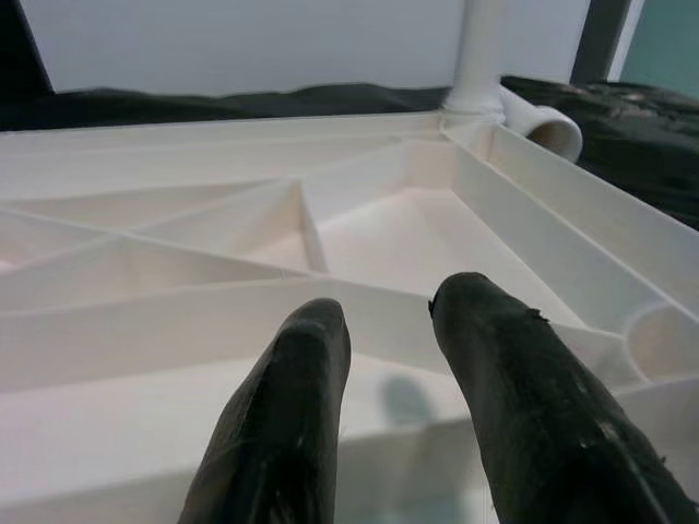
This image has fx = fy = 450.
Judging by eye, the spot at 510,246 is 24cm from the camera.
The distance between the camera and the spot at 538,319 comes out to 8cm.
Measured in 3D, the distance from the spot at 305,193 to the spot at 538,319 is 18cm.
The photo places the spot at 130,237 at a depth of 17cm.
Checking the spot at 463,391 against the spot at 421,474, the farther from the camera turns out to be the spot at 421,474.
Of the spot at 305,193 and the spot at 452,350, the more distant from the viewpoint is the spot at 305,193.
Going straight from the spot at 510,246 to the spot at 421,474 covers 16cm.
